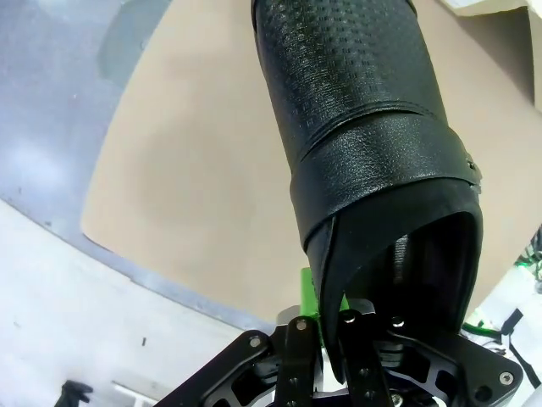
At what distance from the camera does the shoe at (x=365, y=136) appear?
Its depth is about 0.091m.
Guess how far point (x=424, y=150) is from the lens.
The camera is 0.087m from point (x=424, y=150).
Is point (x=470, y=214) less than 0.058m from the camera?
Nope.
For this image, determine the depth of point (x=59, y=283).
Maybe 1.486m.
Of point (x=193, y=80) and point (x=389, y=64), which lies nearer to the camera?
Point (x=389, y=64) is in front.
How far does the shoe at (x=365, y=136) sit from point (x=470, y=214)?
My estimate is 0.047m.
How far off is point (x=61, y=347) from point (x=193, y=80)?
About 2.379m.
